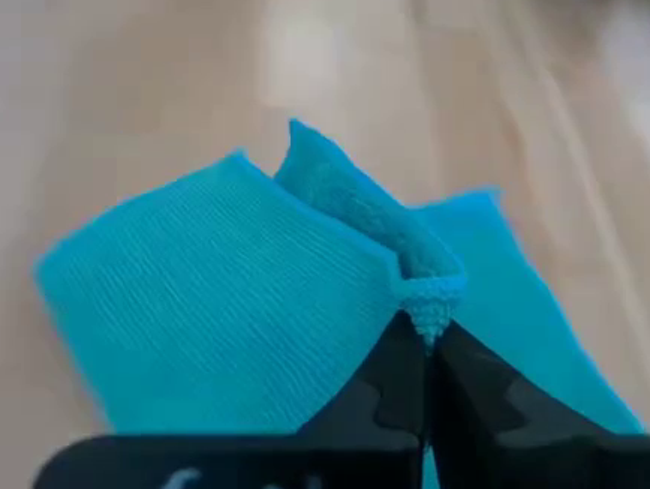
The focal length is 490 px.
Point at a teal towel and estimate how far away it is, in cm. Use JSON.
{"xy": [225, 291], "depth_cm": 17.1}
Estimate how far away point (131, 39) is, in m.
0.254
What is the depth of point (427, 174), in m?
0.249
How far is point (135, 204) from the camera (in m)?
0.188
